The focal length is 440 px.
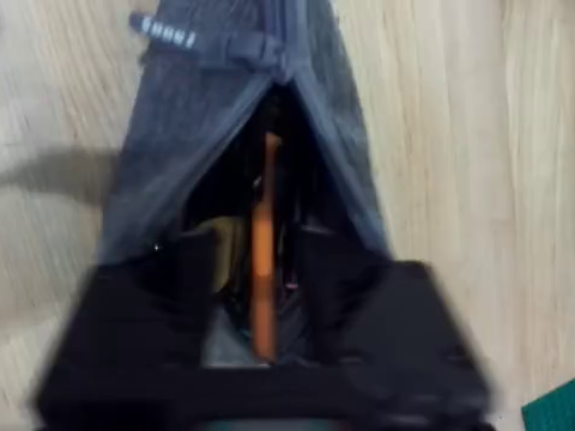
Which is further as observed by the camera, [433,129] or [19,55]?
[433,129]

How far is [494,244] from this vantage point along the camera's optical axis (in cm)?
31.8

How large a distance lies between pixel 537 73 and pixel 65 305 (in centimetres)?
33.3

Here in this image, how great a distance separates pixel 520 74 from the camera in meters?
0.305

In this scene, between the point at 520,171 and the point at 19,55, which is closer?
the point at 19,55

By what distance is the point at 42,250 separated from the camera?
0.721ft

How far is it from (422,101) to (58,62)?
0.212 metres

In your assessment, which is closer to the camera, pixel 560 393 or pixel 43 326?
pixel 43 326

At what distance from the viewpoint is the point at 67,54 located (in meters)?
0.211

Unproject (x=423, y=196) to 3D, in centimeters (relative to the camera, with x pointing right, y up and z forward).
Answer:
(8.8, 1.2, 29.3)

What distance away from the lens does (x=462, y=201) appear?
304 mm

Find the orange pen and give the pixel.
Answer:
(266,244)

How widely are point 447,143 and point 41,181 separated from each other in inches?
9.61

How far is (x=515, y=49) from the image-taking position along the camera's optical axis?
30.0 cm

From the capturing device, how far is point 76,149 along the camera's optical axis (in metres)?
0.218

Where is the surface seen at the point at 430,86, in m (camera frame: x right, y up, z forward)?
(0.090, 0.082, 0.283)

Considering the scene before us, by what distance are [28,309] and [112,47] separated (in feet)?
0.471

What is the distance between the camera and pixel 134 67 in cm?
22.2
